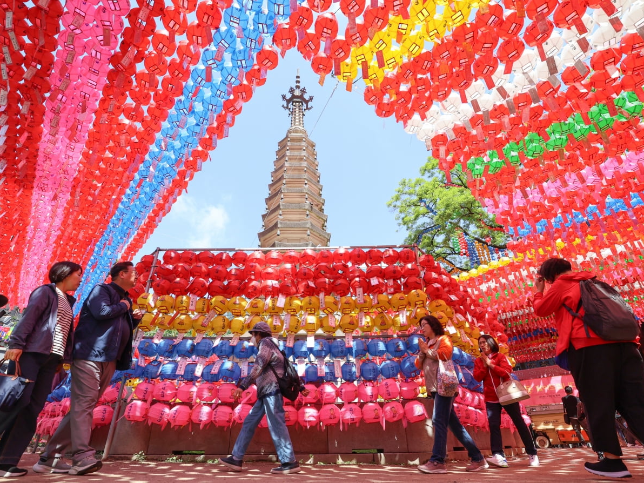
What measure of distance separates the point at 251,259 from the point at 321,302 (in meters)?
1.28

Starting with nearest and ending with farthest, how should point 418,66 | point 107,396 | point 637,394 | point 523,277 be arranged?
point 637,394 → point 418,66 → point 107,396 → point 523,277

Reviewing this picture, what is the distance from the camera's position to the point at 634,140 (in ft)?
15.4

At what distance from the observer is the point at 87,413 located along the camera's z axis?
9.49 feet

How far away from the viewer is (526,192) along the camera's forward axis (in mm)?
5848

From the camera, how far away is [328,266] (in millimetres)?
5844

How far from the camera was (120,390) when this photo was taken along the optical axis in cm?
493

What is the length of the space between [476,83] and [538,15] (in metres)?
0.89

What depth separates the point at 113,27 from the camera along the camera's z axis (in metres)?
3.37

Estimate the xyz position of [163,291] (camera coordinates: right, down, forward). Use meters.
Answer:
(-2.31, 0.73, 5.71)

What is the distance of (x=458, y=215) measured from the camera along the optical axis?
56.6ft

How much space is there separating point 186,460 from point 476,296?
7940 mm

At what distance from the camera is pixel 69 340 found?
3064mm

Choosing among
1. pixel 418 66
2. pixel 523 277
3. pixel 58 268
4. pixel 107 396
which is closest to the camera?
pixel 58 268

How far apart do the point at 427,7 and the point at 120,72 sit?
2.98 m

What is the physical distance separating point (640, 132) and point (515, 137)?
1.58 meters

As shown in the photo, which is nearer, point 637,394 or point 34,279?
point 637,394

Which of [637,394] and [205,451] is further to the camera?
[205,451]

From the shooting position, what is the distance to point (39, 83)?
3719mm

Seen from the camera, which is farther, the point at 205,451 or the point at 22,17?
the point at 205,451

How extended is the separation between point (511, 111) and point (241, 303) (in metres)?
4.19

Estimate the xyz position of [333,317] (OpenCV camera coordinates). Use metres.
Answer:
(0.16, 1.09, 5.57)

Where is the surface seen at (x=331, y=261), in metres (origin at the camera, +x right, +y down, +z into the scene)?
(0.16, 0.32, 6.05)
